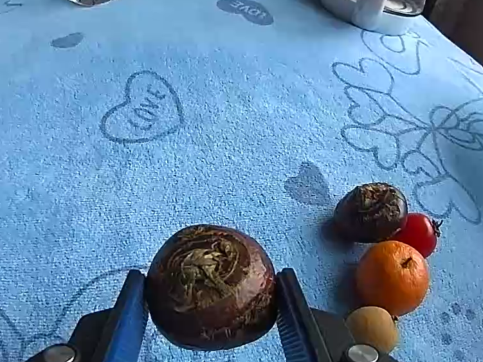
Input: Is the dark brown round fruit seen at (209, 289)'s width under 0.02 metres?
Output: No
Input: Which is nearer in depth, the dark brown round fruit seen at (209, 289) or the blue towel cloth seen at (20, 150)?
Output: dark brown round fruit
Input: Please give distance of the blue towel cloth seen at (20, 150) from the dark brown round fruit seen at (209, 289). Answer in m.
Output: 0.183
